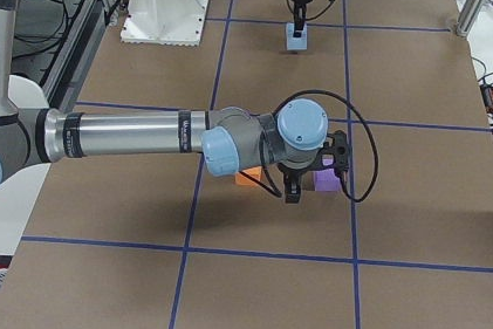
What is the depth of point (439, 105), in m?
1.27
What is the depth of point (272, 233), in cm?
103.9
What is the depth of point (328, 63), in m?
1.36
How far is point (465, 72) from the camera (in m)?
1.34
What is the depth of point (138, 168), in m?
1.15
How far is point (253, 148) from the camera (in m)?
0.65
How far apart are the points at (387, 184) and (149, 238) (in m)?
0.61
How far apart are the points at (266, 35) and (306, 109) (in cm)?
84.2
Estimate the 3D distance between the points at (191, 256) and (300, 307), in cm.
27.3
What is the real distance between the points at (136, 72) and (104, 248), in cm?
56.0
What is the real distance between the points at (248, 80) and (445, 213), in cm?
66.1
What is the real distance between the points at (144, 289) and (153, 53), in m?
0.74
